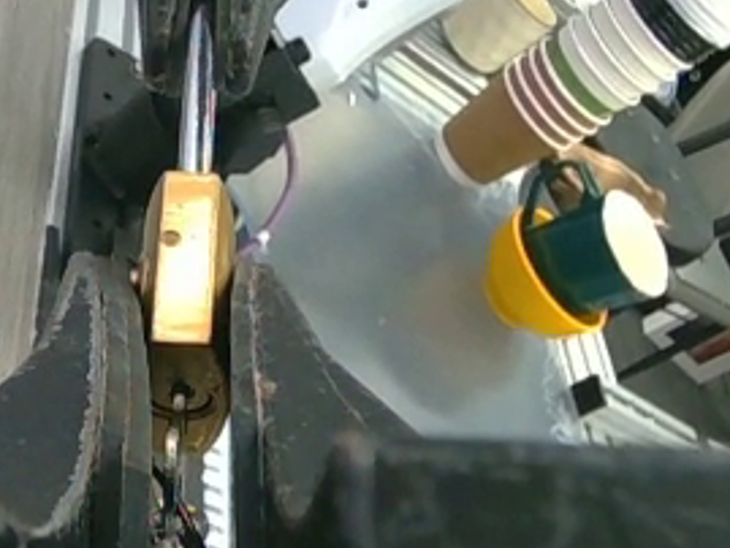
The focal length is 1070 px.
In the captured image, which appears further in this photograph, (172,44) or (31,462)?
(172,44)

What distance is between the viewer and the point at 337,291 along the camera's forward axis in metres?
0.738

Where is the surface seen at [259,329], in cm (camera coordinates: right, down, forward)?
(-1.1, 0.6, 11.1)

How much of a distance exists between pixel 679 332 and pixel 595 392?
2.390 m

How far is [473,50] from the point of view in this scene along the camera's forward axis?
110.8cm

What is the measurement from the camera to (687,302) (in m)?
2.505

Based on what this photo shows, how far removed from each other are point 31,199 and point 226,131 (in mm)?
119

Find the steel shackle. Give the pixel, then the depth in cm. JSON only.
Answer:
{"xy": [199, 71], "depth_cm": 16.0}

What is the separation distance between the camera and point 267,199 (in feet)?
2.364

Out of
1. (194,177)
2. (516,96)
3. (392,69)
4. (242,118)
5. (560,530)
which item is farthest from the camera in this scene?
(392,69)

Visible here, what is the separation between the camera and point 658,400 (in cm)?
315.8

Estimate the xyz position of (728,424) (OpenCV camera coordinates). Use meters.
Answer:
(1.088, 0.443, 3.493)

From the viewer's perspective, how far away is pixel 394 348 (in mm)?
755

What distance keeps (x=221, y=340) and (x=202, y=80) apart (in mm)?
55

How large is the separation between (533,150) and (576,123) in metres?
0.044

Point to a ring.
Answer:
(188, 533)

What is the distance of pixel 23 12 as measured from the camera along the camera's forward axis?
2.046 ft

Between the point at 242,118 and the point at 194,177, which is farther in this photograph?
the point at 242,118

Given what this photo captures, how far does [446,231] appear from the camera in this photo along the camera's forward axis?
90.2cm
